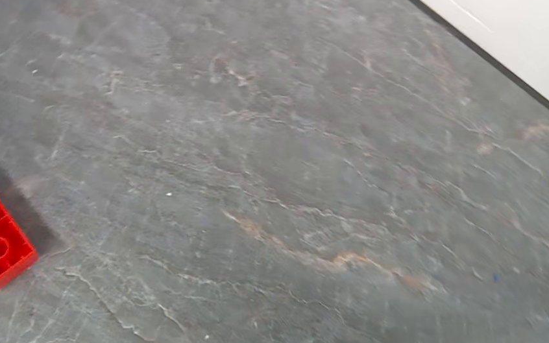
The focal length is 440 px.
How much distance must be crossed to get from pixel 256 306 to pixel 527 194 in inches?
11.72

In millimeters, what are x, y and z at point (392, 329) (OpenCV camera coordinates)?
(88, 111, 345)

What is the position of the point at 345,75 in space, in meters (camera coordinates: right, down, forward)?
(0.067, -0.087, 0.425)

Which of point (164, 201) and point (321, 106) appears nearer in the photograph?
point (164, 201)

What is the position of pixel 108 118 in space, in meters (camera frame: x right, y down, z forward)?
(-0.129, -0.039, 0.325)

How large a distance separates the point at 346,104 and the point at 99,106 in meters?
0.22

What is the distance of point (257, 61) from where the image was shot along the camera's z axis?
1.295 feet

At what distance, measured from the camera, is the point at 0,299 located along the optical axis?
10.21 inches

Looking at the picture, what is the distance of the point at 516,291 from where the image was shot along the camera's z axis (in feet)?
1.31

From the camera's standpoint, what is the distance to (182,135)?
0.34m

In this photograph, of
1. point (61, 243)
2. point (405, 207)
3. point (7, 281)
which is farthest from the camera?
point (405, 207)

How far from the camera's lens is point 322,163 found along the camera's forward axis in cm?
37.8

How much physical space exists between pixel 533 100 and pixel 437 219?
0.21m

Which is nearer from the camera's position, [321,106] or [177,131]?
[177,131]

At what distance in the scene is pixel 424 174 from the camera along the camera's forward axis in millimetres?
412

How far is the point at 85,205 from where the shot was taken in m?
0.30

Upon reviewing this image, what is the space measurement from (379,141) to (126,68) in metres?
0.23

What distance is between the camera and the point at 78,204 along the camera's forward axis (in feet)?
0.97

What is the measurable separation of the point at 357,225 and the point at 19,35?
0.31 metres

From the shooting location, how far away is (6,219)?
0.26m

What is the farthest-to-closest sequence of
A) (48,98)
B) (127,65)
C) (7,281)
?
(127,65) → (48,98) → (7,281)

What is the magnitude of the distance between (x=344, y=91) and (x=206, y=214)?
0.589ft

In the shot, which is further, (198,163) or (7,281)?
(198,163)
